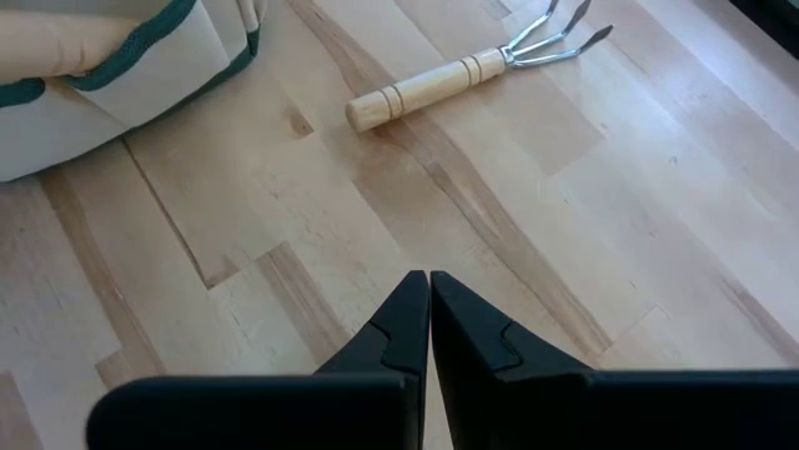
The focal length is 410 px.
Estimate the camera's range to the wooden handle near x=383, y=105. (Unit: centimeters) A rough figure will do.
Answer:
Around 20 centimeters.
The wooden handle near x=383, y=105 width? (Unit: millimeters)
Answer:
Around 15 millimeters.
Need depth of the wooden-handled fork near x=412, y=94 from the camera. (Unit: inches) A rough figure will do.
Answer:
Around 8 inches.
